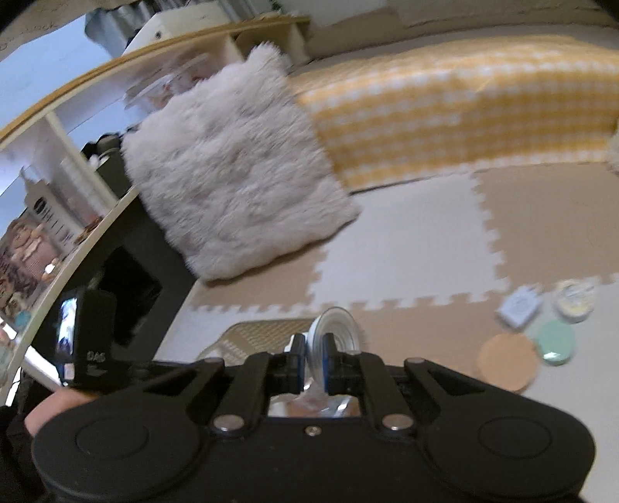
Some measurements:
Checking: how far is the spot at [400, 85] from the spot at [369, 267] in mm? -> 311 mm
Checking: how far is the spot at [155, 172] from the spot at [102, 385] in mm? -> 404 mm
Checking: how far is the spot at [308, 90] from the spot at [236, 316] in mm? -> 445 mm
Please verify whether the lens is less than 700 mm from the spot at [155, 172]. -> Yes
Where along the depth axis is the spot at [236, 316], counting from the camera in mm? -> 499 mm
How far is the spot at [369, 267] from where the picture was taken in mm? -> 442 mm
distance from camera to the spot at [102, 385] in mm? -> 165 mm
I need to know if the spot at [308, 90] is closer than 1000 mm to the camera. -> Yes
